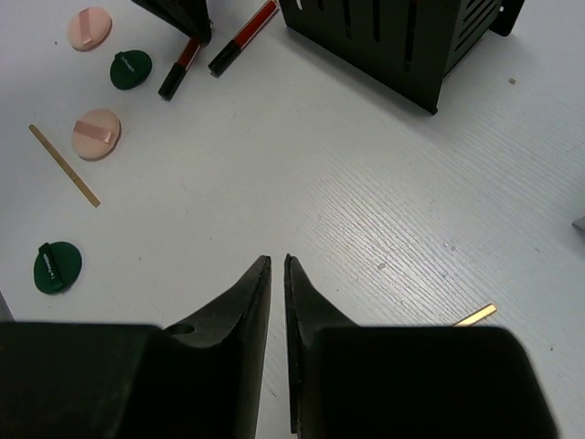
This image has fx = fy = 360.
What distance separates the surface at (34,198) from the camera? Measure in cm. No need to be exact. About 39 centimeters from the camera.
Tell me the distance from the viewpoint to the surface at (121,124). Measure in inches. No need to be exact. The camera is 15 inches from the surface at (121,124).
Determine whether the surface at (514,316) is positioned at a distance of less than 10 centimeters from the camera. nope
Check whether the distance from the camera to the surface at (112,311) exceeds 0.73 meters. nope
